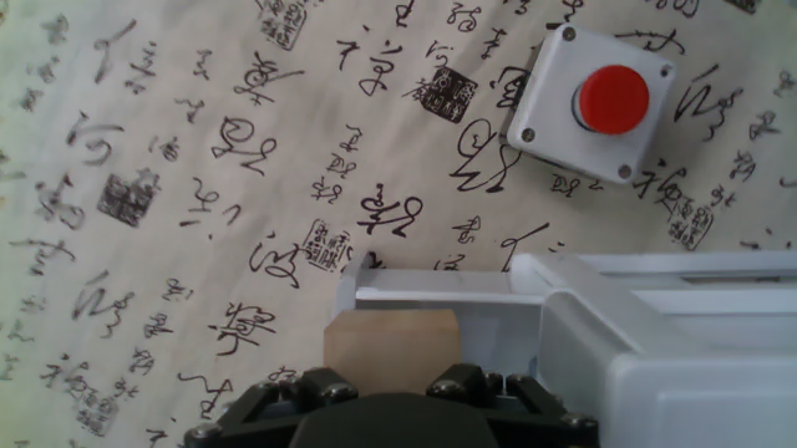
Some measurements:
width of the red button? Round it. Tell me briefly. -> A grasp on the red button requires a jaw opening of about 3 centimetres.
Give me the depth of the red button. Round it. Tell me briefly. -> Measured from the camera, the red button is 27 centimetres away.
